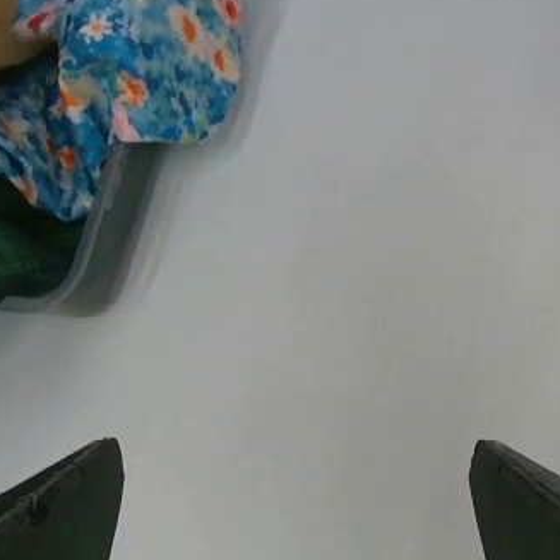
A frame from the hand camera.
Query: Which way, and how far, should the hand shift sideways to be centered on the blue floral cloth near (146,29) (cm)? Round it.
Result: Left: 11 centimetres.
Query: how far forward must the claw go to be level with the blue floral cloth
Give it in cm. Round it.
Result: 40 centimetres.
